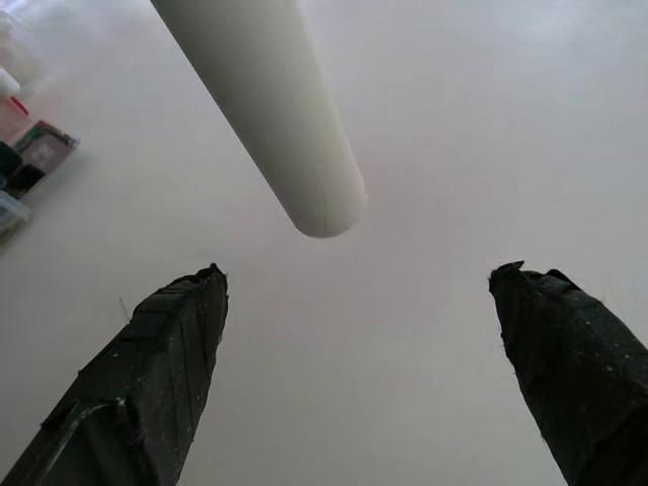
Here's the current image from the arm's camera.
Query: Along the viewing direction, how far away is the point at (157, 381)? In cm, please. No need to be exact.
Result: It's 6 cm away.
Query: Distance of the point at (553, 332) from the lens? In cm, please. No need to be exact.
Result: 7 cm or so.
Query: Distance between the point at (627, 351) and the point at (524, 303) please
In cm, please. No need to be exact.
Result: Roughly 2 cm in a straight line.
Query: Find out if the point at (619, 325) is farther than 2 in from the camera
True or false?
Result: True.
